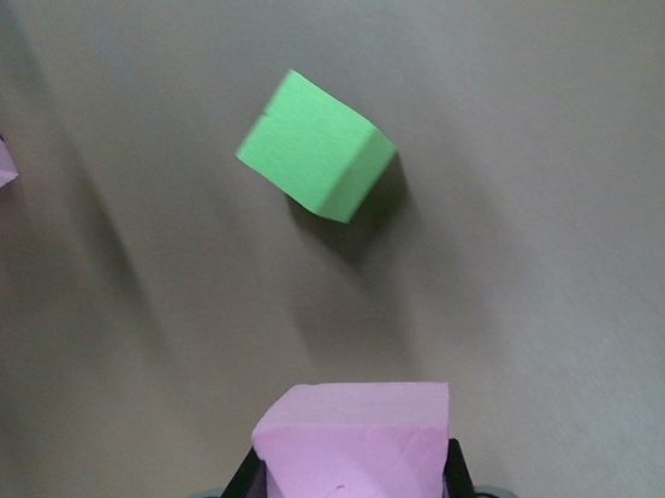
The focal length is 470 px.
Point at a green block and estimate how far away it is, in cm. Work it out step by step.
Pixel: (316, 147)
Edges: (263, 113), (371, 188)
Size in the image = sqrt((371 - 263)^2 + (188 - 113)^2) = 131 px
Real size ≈ 7.9 cm
Depth = focal length * real size / size in the image = 470 * 7.9 / 131 = 28.3 cm
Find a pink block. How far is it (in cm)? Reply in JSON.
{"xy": [356, 482], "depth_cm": 13.6}
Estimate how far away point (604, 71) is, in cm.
28.2
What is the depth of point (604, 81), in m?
0.282
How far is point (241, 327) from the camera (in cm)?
33.8
